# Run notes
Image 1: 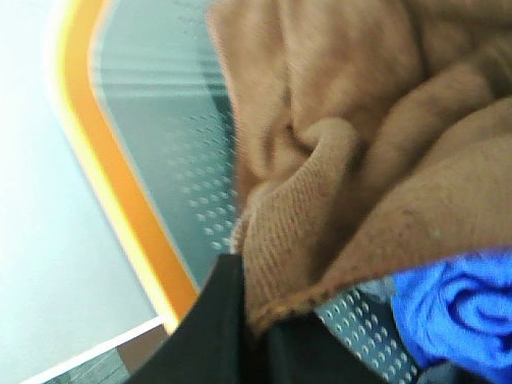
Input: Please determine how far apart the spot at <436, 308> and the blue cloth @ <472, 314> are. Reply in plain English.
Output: Taking depth into account, the spot at <436, 308> and the blue cloth @ <472, 314> are 2.2 centimetres apart.
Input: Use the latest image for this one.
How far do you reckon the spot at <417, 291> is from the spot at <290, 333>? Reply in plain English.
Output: The straight-line distance between the spot at <417, 291> and the spot at <290, 333> is 25.6 centimetres.
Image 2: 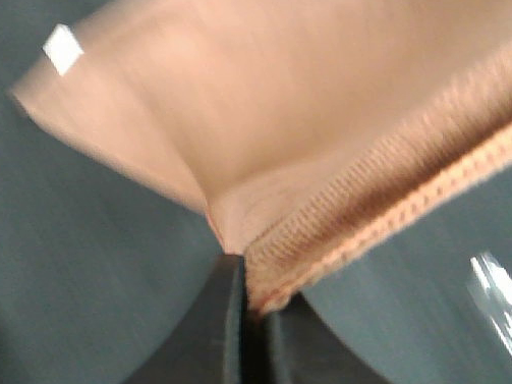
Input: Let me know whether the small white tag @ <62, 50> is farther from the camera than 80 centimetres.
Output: No
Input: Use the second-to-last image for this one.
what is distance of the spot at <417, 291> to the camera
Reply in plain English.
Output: The camera sees the spot at <417, 291> at a depth of 32.0 centimetres.
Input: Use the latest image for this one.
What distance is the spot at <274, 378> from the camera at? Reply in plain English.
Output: From where the picture was taken, the spot at <274, 378> is about 7.4 centimetres away.
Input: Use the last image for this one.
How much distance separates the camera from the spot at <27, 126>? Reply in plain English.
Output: The camera's distance to the spot at <27, 126> comes out to 42.6 centimetres.
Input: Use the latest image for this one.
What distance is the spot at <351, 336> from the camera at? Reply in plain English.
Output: The camera's distance to the spot at <351, 336> comes out to 41.0 centimetres.
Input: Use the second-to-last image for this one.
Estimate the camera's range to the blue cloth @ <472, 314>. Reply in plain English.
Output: The camera's distance to the blue cloth @ <472, 314> comes out to 29.5 centimetres.
